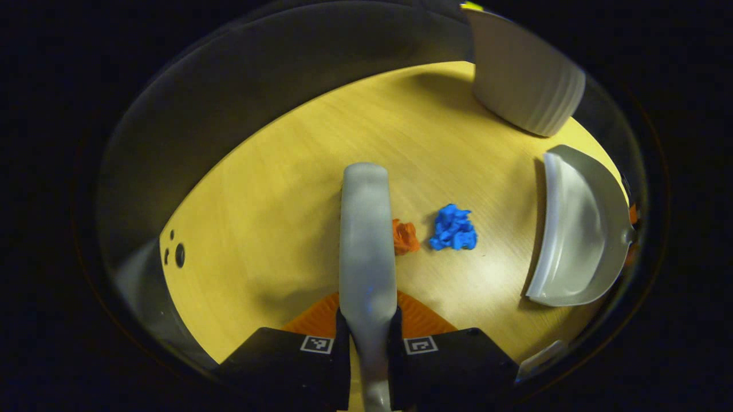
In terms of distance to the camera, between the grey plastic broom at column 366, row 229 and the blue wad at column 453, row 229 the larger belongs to the blue wad.
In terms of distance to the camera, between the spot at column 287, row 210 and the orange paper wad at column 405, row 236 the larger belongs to the spot at column 287, row 210.
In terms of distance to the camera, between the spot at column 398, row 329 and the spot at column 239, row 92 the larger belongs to the spot at column 239, row 92.
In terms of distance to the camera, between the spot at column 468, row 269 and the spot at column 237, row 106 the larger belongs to the spot at column 237, row 106.
